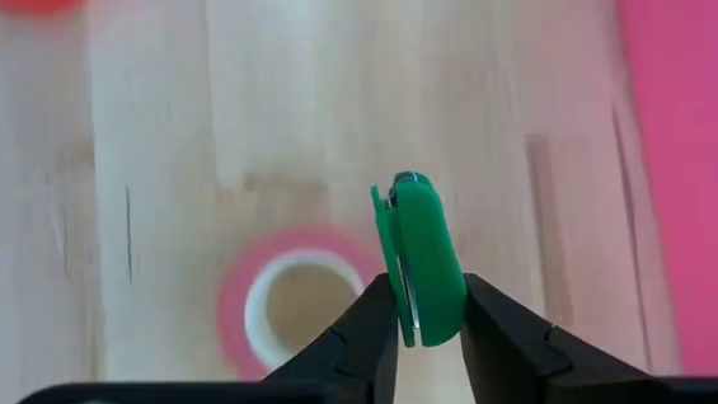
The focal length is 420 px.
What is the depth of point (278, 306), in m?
0.163
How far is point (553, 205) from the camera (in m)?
0.179
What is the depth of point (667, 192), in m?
0.185
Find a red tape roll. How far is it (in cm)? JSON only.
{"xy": [294, 295], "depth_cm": 16.4}
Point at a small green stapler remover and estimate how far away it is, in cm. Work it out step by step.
Pixel: (418, 258)
Edges: (400, 173), (442, 342)
Size in the image = sqrt((442 - 400)^2 + (342 - 173)^2) = 174 px
Real size ≈ 3.9 cm
Depth = focal length * real size / size in the image = 420 * 3.9 / 174 = 9.4 cm
